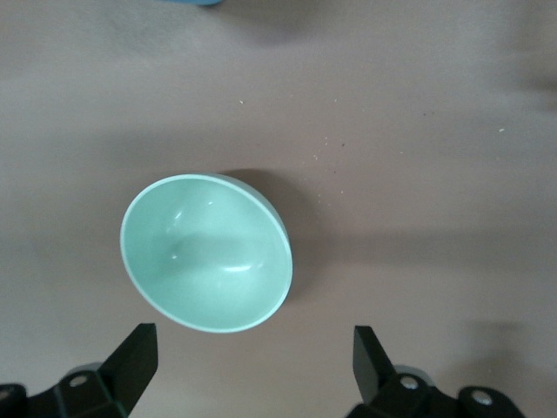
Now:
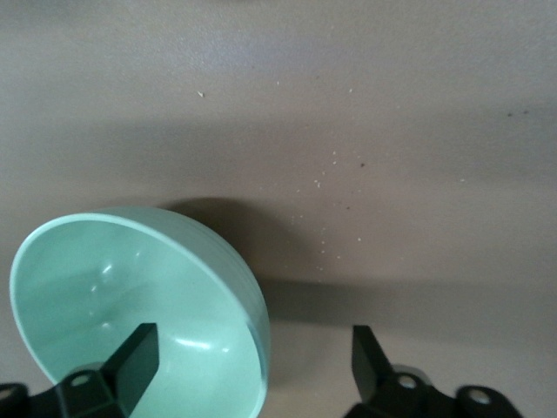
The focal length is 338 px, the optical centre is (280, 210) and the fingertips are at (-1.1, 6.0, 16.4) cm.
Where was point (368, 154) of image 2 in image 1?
[346, 138]
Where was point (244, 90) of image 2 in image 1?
[270, 99]
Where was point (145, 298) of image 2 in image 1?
[202, 236]
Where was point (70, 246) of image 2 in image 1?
[161, 198]
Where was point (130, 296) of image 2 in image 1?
[192, 235]
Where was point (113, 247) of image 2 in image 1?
[186, 200]
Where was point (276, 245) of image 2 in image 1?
[289, 198]
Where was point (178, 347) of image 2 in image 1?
[225, 269]
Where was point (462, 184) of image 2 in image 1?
[402, 155]
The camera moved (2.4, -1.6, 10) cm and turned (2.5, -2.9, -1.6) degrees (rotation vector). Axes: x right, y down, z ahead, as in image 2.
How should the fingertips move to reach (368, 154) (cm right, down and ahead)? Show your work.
In image 1: (346, 138)
Lens distortion: small
With the camera's turn undone = (346, 138) rotated by (-2.5, 2.9, 1.6) degrees = (365, 155)
Parallax in x = 365 - 368 = -3 px, too small to triangulate
Depth by eye ≈ 15.5 cm
Right of the camera = (x - centre x) · depth / focal length = (368 - 280) · 15.5 / 338 = 4.0 cm
Down from the camera = (y - centre y) · depth / focal length = (154 - 210) · 15.5 / 338 = -2.6 cm
From the fingertips = (right, down, depth) - fingertips = (4.0, -2.6, 15.5) - (-1.1, 6.0, 16.4) = (5.1, -8.6, -0.9) cm
Would closing now pinch that exact spot? no
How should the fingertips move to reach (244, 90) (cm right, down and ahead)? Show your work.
In image 1: (270, 99)
Lens distortion: small
With the camera's turn undone = (270, 99) rotated by (-2.5, 2.9, 1.6) degrees = (290, 115)
Parallax in x = 290 - 244 = 46 px
Pixels from centre = 290 - 280 = 10 px
Depth = (focal length · move right - pixels from centre · move ahead) / parallax = (338 · 2.4 - 10 · 10) / 46 = (811.2 - 100) / 46 = 711.2 / 46 = 15.5 cm
Right of the camera = (x - centre x) · depth / focal length = (244 - 280) · 15.5 / 338 = -1.7 cm
Down from the camera = (y - centre y) · depth / focal length = (90 - 210) · 15.5 / 338 = -5.5 cm
From the fingertips = (right, down, depth) - fingertips = (-1.7, -5.5, 15.5) - (-1.1, 6.0, 16.4) = (-0.6, -11.5, -0.9) cm
Would closing now pinch that exact spot? no
